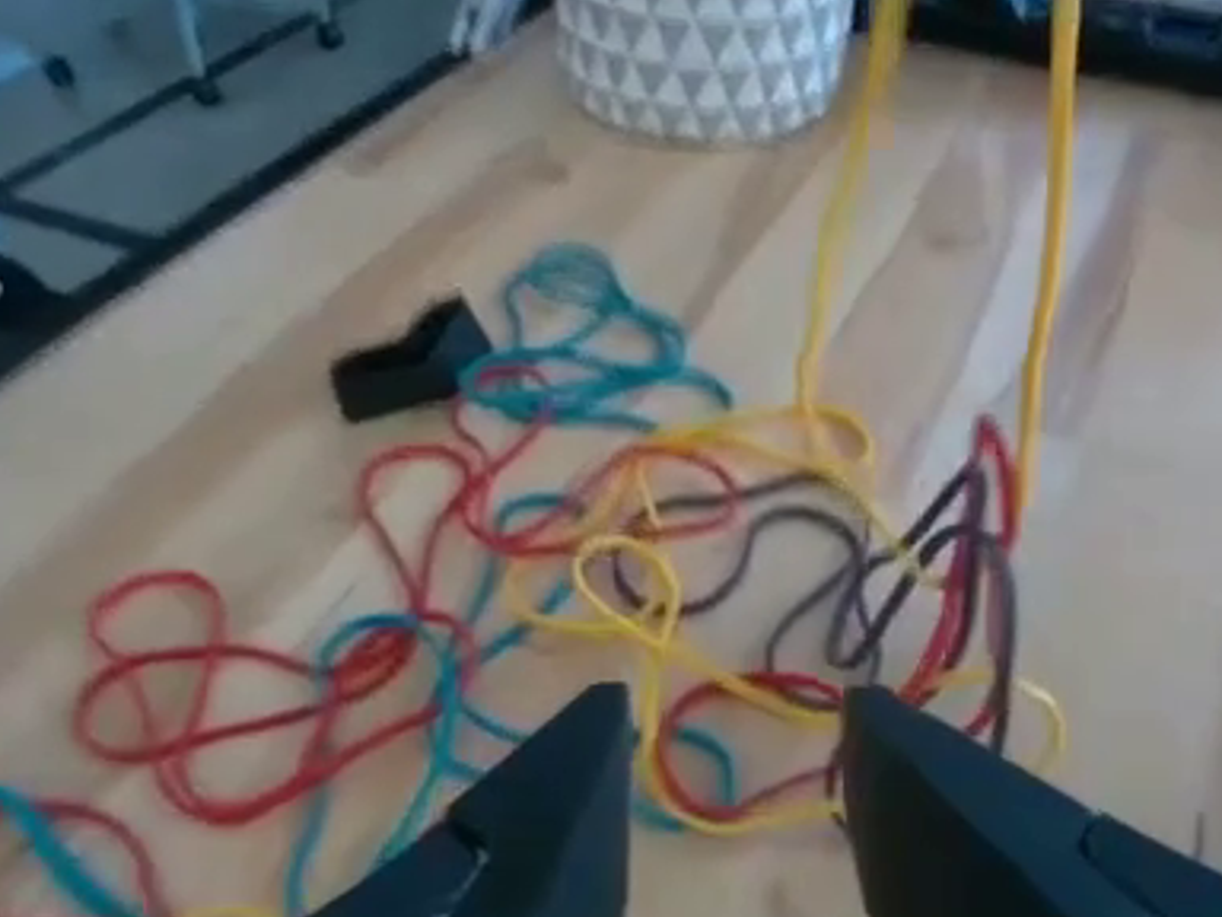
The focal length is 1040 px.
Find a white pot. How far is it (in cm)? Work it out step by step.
Location: (711, 71)
Edge pixels: (564, 70), (838, 70)
Apparent span = 838 - 564 = 274 px
True span: about 11.8 cm
Depth = focal length * true span / apparent span = 1040 * 11.8 / 274 = 44.8 cm
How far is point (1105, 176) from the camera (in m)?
0.430
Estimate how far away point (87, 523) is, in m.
0.282
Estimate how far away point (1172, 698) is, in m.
0.249
